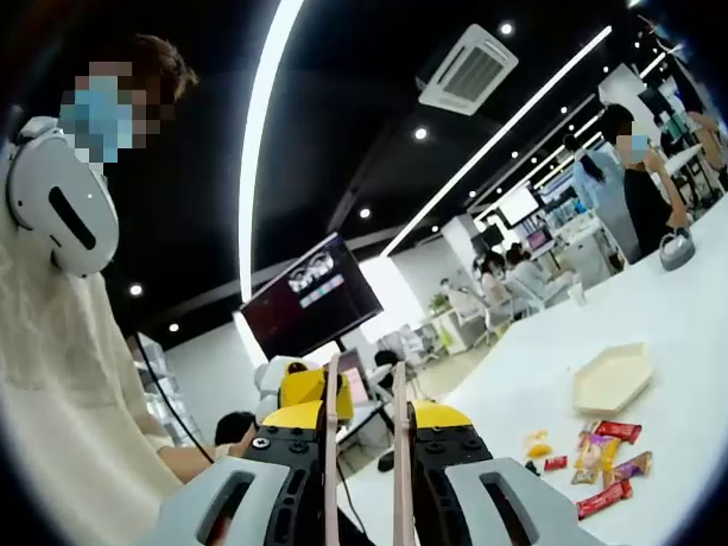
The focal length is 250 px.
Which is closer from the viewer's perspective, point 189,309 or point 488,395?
point 488,395

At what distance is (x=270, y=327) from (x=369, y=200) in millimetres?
3163

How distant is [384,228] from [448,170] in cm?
176.2

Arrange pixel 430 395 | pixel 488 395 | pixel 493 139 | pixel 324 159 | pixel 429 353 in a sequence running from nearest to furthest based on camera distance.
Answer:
pixel 488 395 < pixel 324 159 < pixel 430 395 < pixel 493 139 < pixel 429 353

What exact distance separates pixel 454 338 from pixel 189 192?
4.253 metres

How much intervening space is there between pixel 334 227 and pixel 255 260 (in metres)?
1.387

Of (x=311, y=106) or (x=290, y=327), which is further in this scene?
(x=311, y=106)

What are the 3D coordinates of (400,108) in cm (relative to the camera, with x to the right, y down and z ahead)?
(37.9, -175.4, 223.8)

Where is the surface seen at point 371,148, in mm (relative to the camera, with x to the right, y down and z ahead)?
(79, -1466, 2711)

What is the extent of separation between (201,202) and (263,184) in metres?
0.701

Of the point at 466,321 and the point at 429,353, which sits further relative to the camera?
the point at 429,353

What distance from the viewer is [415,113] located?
7.838 feet

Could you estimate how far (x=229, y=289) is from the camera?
355.9 centimetres

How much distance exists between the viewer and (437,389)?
2.888 metres

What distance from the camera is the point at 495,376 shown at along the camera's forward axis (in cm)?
74.5

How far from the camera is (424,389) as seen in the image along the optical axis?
317.0 cm

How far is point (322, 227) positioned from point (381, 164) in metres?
1.413

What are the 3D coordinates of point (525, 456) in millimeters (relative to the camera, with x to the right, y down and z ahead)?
(307, 344, 306)

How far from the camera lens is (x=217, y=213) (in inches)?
93.52

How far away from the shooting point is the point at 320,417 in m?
0.084

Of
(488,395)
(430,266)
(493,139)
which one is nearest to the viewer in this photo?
(488,395)

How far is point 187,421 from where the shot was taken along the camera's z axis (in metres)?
2.100

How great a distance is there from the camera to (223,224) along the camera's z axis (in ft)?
8.488
